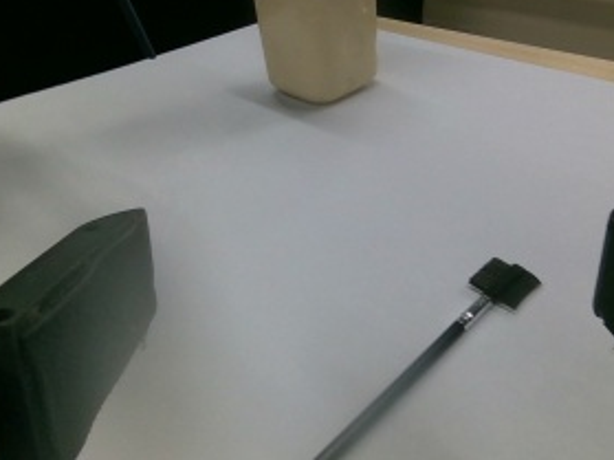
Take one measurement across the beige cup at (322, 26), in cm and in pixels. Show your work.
Real span ≈ 9.7 cm
Endpoints: (261, 30), (375, 23)
Span in pixels = √((375 − 261)² + (30 − 23)²) = 114 px
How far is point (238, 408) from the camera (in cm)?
19.1
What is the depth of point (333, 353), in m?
0.208
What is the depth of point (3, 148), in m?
0.414
